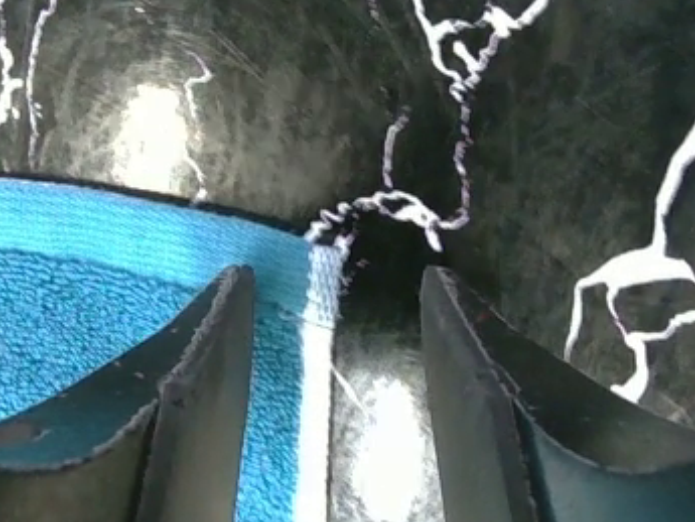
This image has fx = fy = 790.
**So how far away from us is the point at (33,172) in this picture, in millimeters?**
roughly 159 mm

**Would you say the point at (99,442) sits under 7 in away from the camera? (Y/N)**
Y

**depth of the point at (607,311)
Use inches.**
roughly 5.9 in

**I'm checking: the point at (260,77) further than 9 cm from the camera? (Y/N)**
Y

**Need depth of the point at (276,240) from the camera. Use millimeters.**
roughly 154 mm

